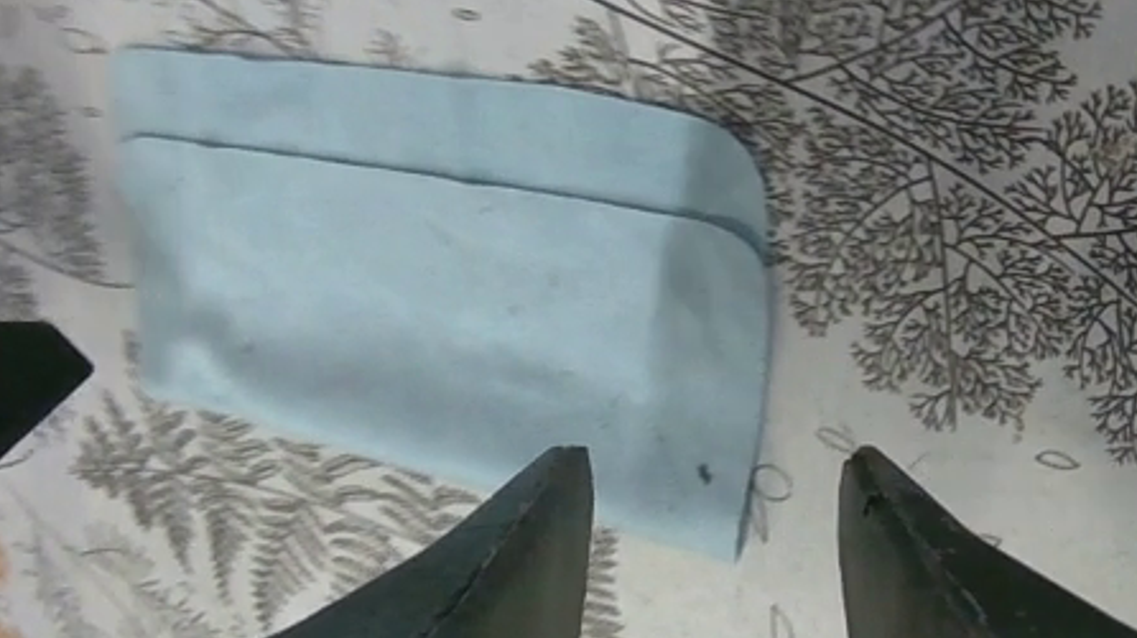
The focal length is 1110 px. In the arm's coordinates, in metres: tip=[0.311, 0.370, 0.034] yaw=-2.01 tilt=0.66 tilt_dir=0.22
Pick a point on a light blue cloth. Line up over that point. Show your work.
Light blue cloth: at (455, 289)
Going straight down, the gripper lands at: (787, 389)
Offset right in the image: about -0.062 m
Offset up in the image: about 0.008 m
Image right, in the arm's axes = (cos(yaw), sin(yaw)) = (cos(-2.01), sin(-2.01)) = (-0.425, -0.905)
Image up, in the arm's axes = (-sin(yaw), cos(yaw)) = (0.905, -0.425)
Move = offset right * image right + offset up * image up = -0.062 * (-0.425, -0.905) + 0.008 * (0.905, -0.425) = (0.034, 0.053) m
Target = tip + move = (0.311, 0.370) + (0.034, 0.053) = (0.345, 0.423) m
Distance to move = sqrt(0.034^2 + 0.053^2) = 0.063 m
Lined up already (within 0.02 m)? 0.063 >= 0.02, so no
